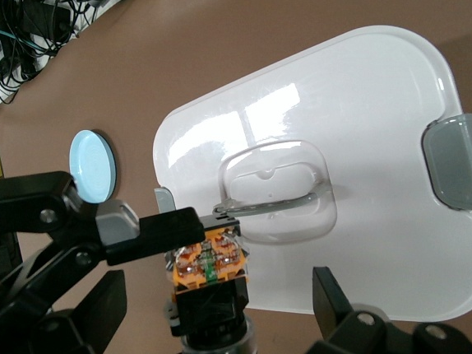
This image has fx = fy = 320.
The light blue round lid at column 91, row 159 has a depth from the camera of 75.8 centimeters.
